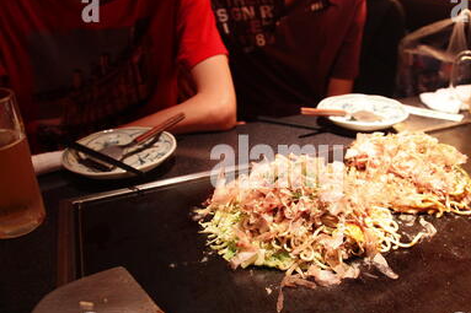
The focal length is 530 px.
Measured from the camera, the napkin near (448, 98) is 39 inches away.
The spot at pixel (354, 203) and the white ceramic plate near (132, 160) are 13 inches apart.
In this image, the depth of the spot at pixel (231, 219) is roughly 26 inches.
The camera is separated from the white ceramic plate near (132, 160) by 30 inches.
